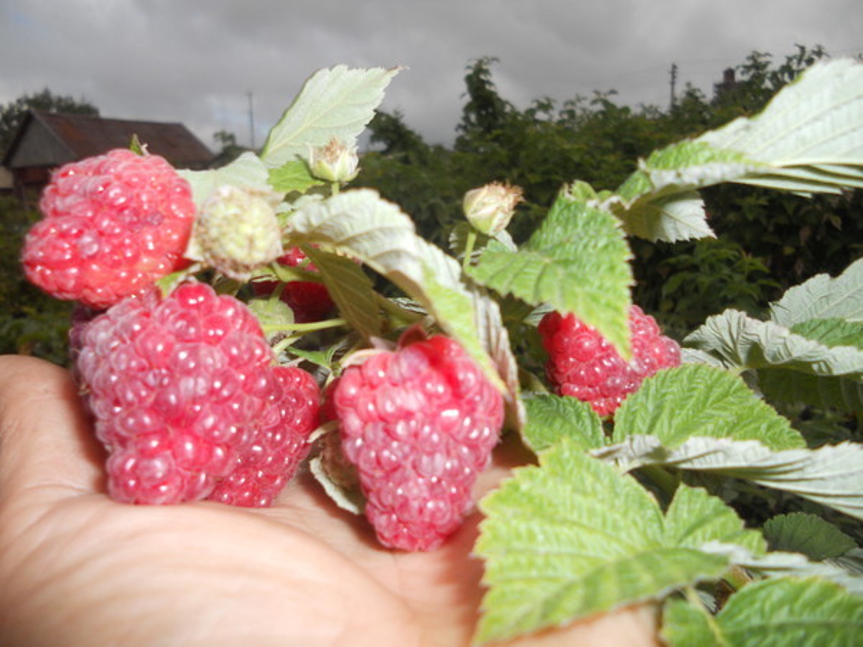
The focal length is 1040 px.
Please report the distance between the lens and the raspberry stem seen at 305,327. Tell me briefly.
About 0.174 metres.
Taking depth into account, what's the distance between the green raspberry leaf seen at 406,269 and the raspberry stem seen at 305,327? Tell me briefly.
That's roughly 0.038 metres.
Judging by depth only, is the unripe green raspberry seen at 236,232 nearer to the viewer than the spot at pixel 297,394? (Y/N)
Y
How far do you reckon the spot at pixel 297,394 is from the unripe green raspberry seen at 236,232? Tell me briefly.
It comes to 0.037 metres.
What distance is the green raspberry leaf seen at 406,269 from the camera at? Answer in a sentence.
The camera is 0.142 metres from the green raspberry leaf seen at 406,269.
Estimate the distance between the camera and the spot at pixel 563,410. Tell me briefly.
Looks like 0.173 metres.
Checking: how far is the spot at pixel 143,433 from my camera right now? Tell me briefly.
It's roughly 0.153 metres from the lens.
What's the range from the camera to the spot at pixel 715,420? Tell me briefly.
The spot at pixel 715,420 sits about 0.169 metres away.
